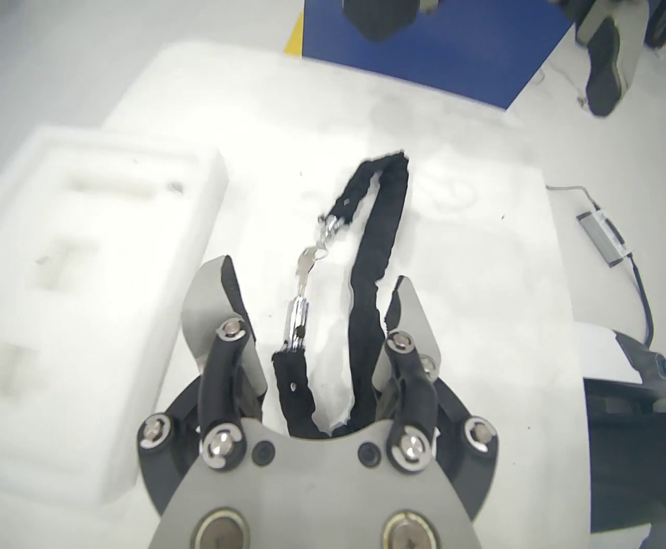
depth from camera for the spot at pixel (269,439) 6.1 centimeters
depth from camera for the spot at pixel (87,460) 14.7 centimeters
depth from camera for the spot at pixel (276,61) 37.2 centimeters
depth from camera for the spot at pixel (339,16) 36.5 centimeters
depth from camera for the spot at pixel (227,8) 140.1 centimeters
